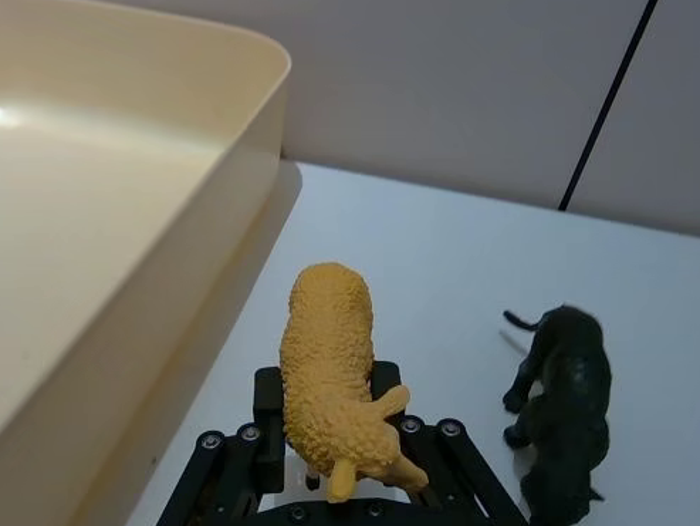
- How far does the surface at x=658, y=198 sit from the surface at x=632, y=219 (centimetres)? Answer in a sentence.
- The surface at x=658, y=198 lies at a distance from the surface at x=632, y=219 of about 2.0 centimetres.
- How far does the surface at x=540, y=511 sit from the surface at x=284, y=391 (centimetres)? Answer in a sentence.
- The surface at x=540, y=511 lies at a distance from the surface at x=284, y=391 of about 9.3 centimetres.
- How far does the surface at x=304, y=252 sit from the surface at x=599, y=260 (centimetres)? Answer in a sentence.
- The surface at x=304, y=252 lies at a distance from the surface at x=599, y=260 of about 17.0 centimetres.
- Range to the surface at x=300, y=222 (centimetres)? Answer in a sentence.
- The surface at x=300, y=222 lies at roughly 31.8 centimetres from the camera.
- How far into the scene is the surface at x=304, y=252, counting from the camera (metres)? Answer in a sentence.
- The surface at x=304, y=252 is at a depth of 0.300 metres.
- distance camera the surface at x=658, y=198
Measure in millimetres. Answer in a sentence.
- From where the picture was taken, the surface at x=658, y=198 is about 358 millimetres away.
